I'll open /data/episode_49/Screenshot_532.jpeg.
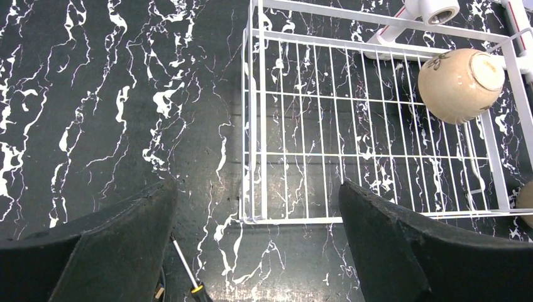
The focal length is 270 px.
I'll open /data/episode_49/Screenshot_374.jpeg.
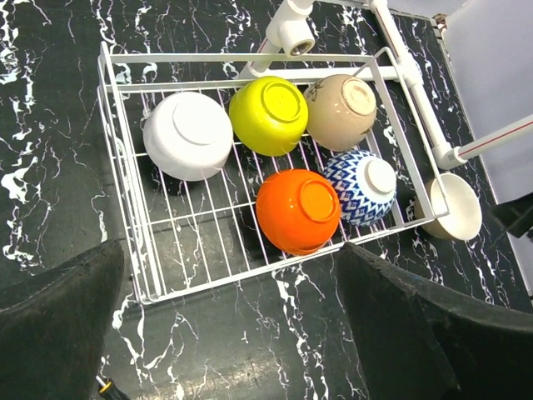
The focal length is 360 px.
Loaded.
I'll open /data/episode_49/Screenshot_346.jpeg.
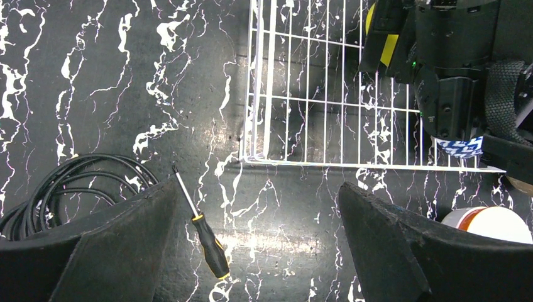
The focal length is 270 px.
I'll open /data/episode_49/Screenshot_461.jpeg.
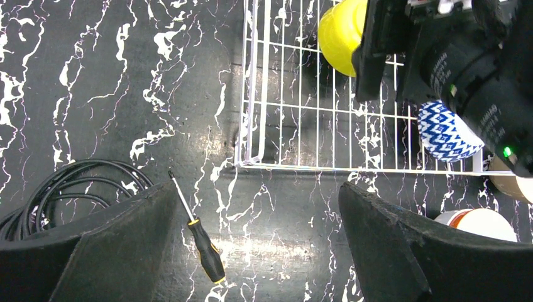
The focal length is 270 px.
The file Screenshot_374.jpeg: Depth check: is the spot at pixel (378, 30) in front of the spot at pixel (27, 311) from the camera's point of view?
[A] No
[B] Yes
A

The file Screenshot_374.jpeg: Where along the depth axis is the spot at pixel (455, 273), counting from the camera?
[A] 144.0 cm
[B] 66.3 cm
B

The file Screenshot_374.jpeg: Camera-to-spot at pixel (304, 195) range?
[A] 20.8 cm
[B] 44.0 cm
B

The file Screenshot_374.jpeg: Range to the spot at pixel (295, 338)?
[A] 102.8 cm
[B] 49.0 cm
B

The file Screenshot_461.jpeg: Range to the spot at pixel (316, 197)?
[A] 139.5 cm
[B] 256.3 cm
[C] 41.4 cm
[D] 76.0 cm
C

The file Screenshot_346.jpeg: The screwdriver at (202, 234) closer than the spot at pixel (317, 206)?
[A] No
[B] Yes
B

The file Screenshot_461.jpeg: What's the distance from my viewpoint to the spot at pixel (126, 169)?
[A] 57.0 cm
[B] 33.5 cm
B

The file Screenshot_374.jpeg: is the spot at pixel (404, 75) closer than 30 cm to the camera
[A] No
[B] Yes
A

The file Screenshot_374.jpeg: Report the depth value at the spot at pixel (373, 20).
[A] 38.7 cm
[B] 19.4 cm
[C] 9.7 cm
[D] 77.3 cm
D

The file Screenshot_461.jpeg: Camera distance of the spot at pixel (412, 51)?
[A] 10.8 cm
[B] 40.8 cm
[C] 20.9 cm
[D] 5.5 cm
C

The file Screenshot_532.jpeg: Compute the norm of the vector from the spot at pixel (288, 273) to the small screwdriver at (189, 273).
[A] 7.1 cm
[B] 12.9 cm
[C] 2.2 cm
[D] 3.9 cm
B

